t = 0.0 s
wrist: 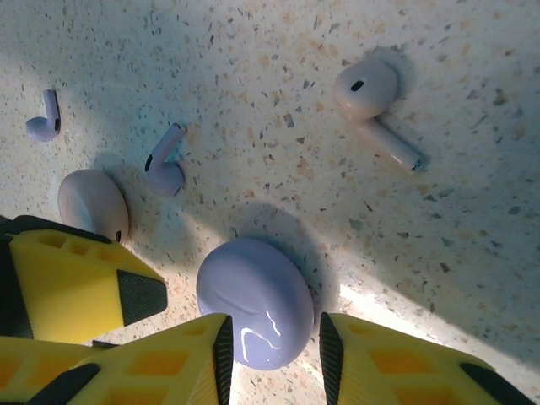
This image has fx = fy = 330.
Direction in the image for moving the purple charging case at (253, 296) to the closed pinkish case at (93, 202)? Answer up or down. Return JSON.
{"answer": "up"}
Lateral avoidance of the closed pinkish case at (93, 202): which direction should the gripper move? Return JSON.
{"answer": "right"}
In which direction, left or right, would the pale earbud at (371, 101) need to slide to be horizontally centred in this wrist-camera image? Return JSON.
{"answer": "left"}
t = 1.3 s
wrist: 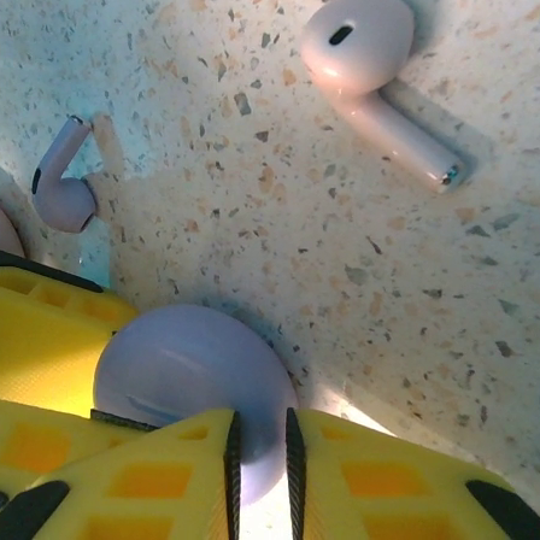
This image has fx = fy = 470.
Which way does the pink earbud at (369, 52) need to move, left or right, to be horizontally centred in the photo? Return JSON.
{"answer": "left"}
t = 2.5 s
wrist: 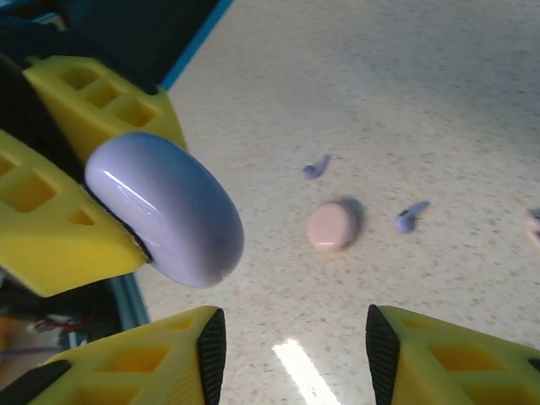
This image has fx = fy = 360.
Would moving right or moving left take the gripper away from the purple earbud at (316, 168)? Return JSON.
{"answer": "left"}
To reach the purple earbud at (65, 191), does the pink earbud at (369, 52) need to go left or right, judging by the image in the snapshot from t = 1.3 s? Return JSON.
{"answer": "left"}
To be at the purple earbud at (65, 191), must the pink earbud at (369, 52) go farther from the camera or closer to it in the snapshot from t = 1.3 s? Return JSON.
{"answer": "farther"}
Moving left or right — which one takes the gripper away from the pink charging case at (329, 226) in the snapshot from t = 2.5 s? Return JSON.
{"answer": "left"}
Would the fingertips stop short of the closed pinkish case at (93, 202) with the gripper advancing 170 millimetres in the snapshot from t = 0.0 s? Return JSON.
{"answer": false}
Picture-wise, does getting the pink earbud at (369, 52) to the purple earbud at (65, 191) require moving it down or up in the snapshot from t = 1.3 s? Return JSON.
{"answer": "down"}
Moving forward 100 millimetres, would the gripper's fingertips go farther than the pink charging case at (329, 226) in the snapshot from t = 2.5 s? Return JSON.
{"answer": false}
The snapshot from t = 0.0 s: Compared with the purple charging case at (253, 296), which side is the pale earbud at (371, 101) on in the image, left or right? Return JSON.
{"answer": "right"}
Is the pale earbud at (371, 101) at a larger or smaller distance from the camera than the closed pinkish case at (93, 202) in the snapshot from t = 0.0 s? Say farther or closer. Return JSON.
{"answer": "closer"}
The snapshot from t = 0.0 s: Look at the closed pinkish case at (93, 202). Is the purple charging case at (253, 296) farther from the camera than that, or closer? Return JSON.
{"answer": "closer"}
